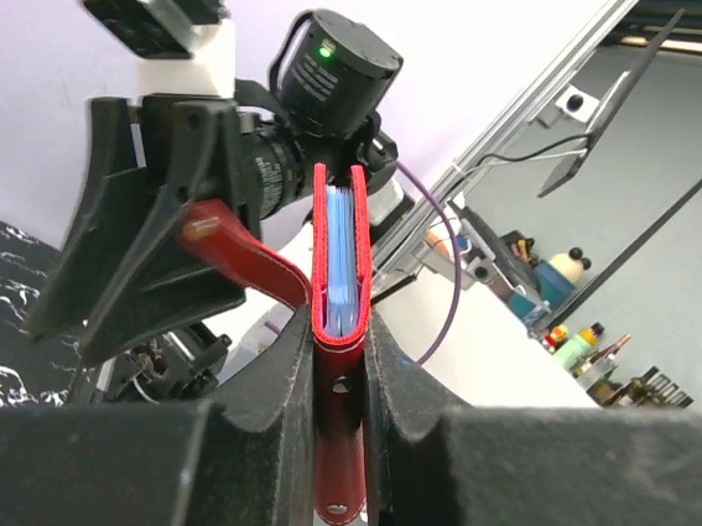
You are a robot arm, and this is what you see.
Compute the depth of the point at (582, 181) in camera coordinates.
320.4 centimetres

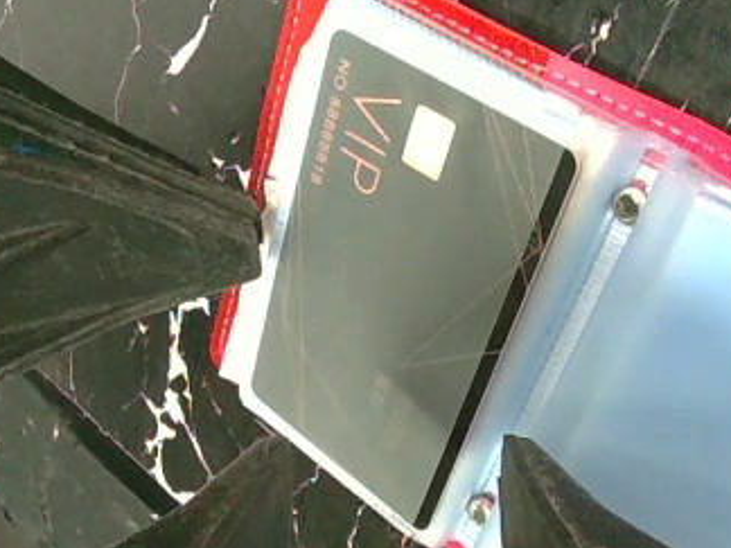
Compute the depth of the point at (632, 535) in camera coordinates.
9.7 centimetres

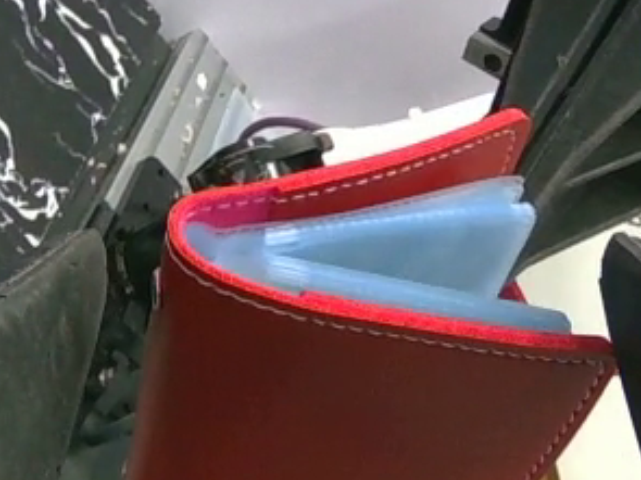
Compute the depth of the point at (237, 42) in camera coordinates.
76.0 centimetres

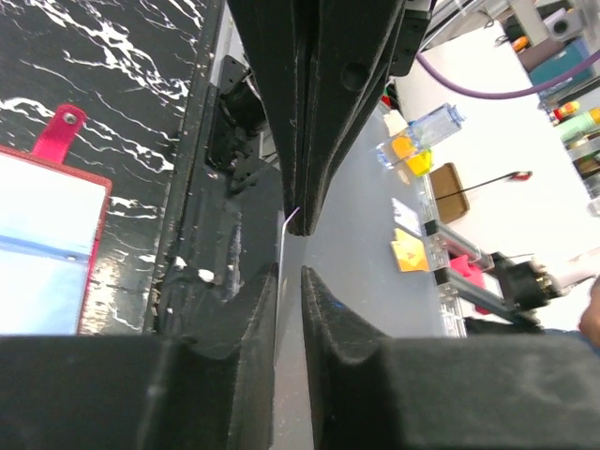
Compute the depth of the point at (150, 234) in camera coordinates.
33.4 centimetres

